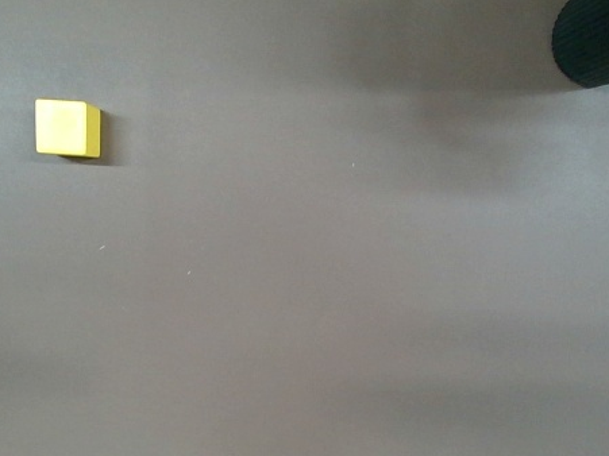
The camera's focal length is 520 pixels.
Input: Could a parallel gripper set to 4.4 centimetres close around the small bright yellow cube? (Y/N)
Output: N
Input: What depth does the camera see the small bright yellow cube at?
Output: 50.2 centimetres
